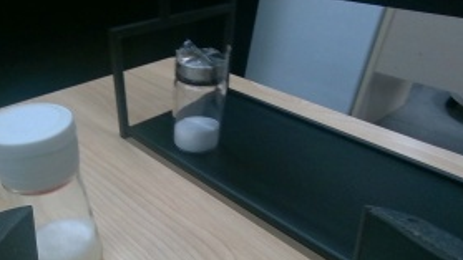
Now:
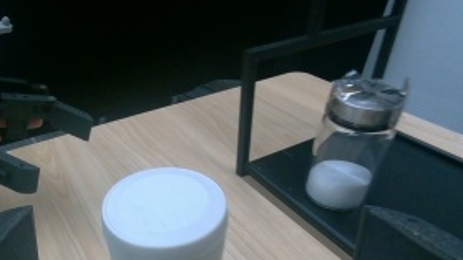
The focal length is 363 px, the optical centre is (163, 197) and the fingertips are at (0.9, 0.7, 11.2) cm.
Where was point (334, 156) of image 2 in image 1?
[190, 112]
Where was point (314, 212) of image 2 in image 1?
[180, 157]
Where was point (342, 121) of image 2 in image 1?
[185, 80]
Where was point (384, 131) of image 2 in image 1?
[216, 86]
